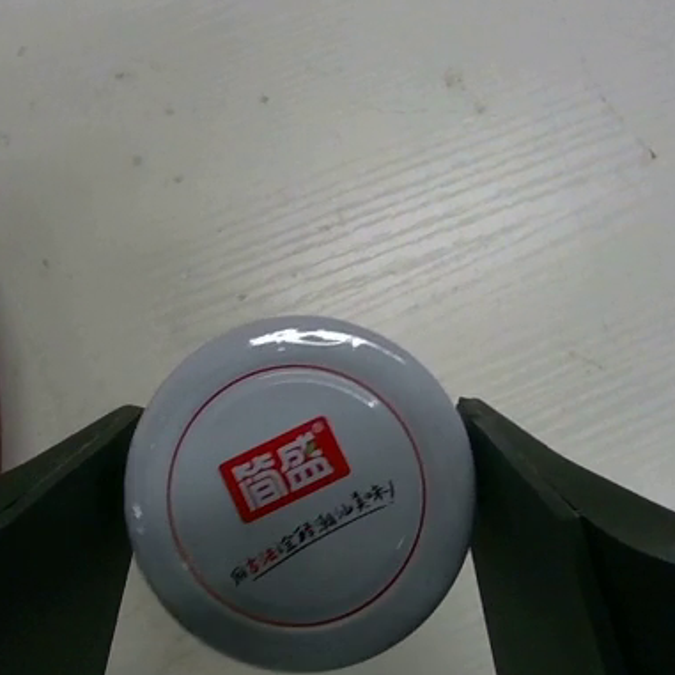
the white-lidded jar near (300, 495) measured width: 2.2 in
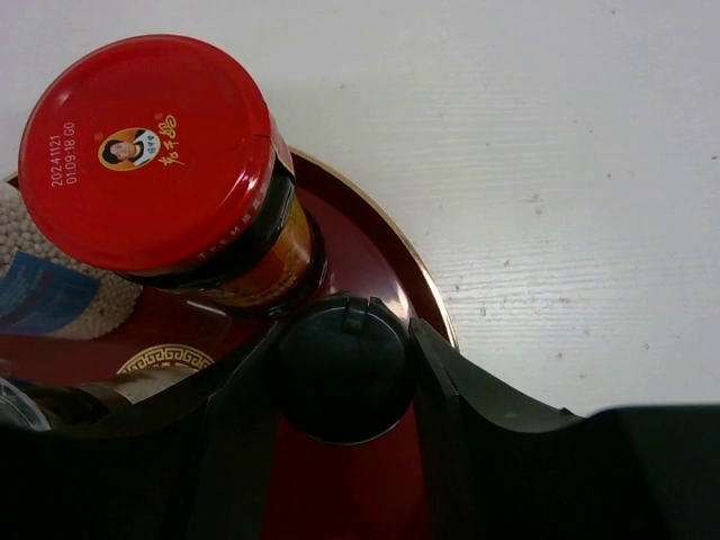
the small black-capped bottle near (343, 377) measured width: 1.5 in
